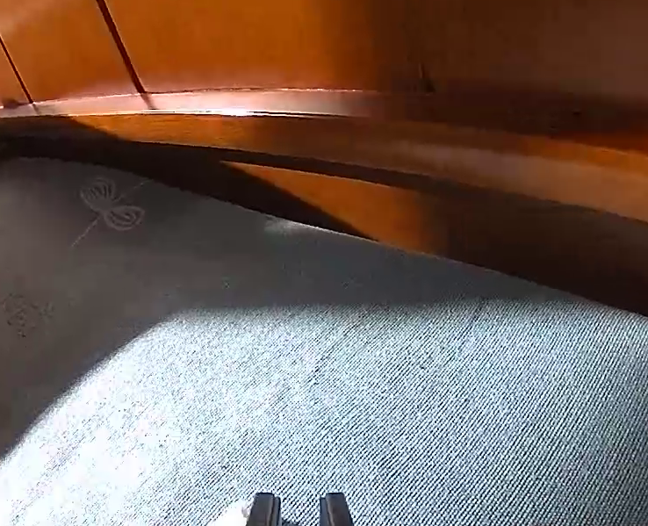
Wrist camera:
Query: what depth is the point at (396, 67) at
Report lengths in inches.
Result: 10.6
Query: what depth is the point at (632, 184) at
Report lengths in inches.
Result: 7.4
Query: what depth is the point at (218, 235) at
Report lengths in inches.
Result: 14.8
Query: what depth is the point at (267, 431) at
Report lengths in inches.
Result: 9.3
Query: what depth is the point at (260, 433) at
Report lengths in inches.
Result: 9.4
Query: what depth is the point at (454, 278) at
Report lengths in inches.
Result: 10.9
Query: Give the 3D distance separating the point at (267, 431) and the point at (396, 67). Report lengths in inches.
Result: 6.2
